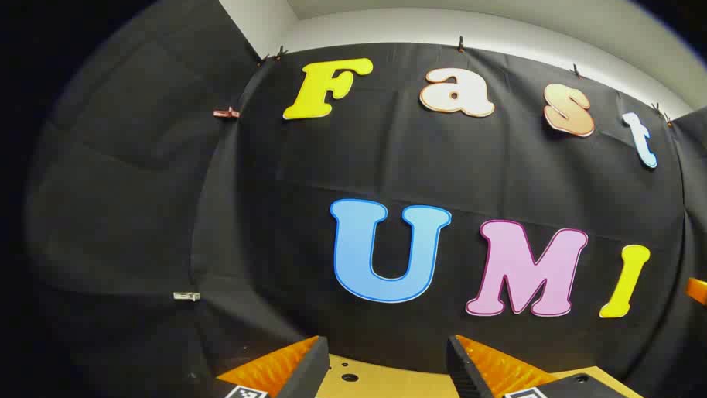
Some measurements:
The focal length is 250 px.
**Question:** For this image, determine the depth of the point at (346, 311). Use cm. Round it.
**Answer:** 67 centimetres.

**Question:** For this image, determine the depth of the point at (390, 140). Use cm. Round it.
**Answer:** 70 centimetres.

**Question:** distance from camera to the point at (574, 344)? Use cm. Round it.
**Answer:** 43 centimetres.

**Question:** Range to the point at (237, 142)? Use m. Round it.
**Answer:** 0.87 metres.

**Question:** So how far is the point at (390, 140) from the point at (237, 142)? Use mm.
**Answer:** 588 millimetres.

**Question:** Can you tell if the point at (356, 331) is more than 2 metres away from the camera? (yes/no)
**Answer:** No.

